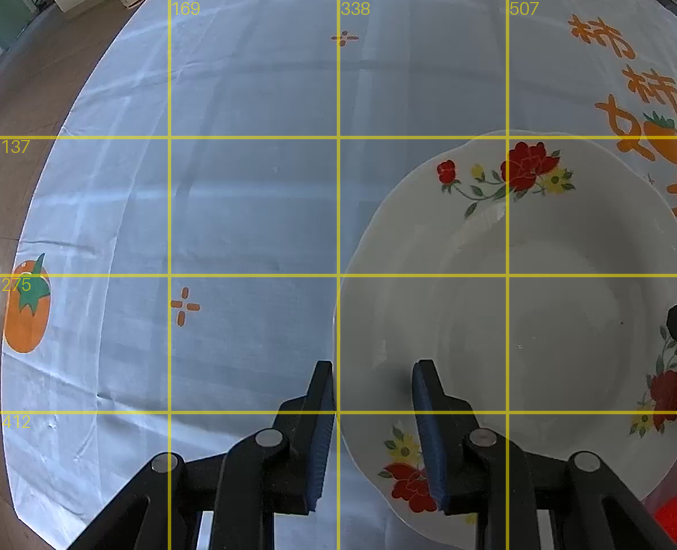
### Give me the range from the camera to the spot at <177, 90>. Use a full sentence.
Along the camera's viewing axis, the spot at <177, 90> is 23 cm out.

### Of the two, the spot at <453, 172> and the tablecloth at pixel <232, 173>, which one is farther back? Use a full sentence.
Depth comparison of the spot at <453, 172> and the tablecloth at pixel <232, 173>: the farther is the tablecloth at pixel <232, 173>.

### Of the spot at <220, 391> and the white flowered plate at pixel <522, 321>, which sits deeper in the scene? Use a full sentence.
Between the spot at <220, 391> and the white flowered plate at pixel <522, 321>, the greater distance from the camera belongs to the spot at <220, 391>.

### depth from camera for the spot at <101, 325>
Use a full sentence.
The spot at <101, 325> sits 19 cm from the camera.

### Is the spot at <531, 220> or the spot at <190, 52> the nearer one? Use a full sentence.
Measured from the camera, the closer of the spot at <531, 220> and the spot at <190, 52> is the spot at <531, 220>.

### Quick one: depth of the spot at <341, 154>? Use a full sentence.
Looking through the camera, the spot at <341, 154> is about 20 cm away.

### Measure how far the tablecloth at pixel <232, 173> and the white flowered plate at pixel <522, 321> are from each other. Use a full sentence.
The distance from the tablecloth at pixel <232, 173> to the white flowered plate at pixel <522, 321> is 18 cm.

